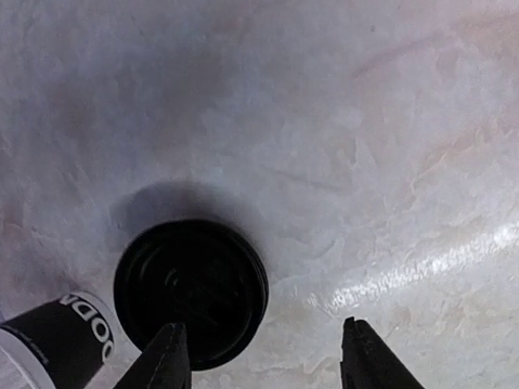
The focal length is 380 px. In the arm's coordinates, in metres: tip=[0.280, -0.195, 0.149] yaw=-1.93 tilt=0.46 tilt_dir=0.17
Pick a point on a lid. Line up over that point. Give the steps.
Lid: at (191, 293)
Where the gripper would land: (318, 219)
Error right in the image ≈ -0.081 m
Error up in the image ≈ -0.050 m
Image right, in the arm's axes = (cos(yaw), sin(yaw)) = (cos(-1.93), sin(-1.93)) = (-0.352, -0.936)
Image up, in the arm's axes = (-sin(yaw), cos(yaw)) = (0.936, -0.352)
Move = error right × image right + error up × image up = -0.081 × (-0.352, -0.936) + (-0.050) × (0.936, -0.352) = (-0.018, 0.093) m
Target = tip + move = (0.280, -0.195) + (-0.018, 0.093) = (0.262, -0.102) m
Distance to move = √((-0.018)² + 0.093²) = 0.095 m
Lined up before the move (within 0.02 m)? 0.095 ≥ 0.02, so no
